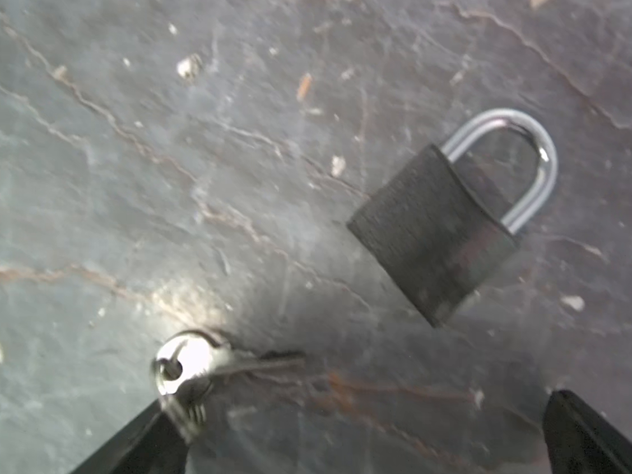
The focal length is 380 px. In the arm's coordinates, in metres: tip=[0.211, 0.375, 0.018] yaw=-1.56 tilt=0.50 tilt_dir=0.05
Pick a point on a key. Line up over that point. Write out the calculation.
Key: at (200, 361)
Going straight down, the gripper lands at: (364, 408)
Offset right in the picture ≈ -0.044 m
Offset up in the picture ≈ 0.011 m
Picture right, in the arm's axes = (cos(yaw), sin(yaw)) = (cos(-1.56), sin(-1.56)) = (0.011, -1.000)
Picture up, in the arm's axes = (-sin(yaw), cos(yaw)) = (1.000, 0.011)
Move = offset right × picture right + offset up × picture up = -0.044 × (0.011, -1.000) + 0.011 × (1.000, 0.011) = (0.011, 0.044) m
New position = tip + move = (0.211, 0.375) + (0.011, 0.044) = (0.222, 0.419) m
Length of the move = √(0.011² + 0.044²) = 0.045 m
Lined up already (within 0.02 m)? 0.045 ≥ 0.02, so no
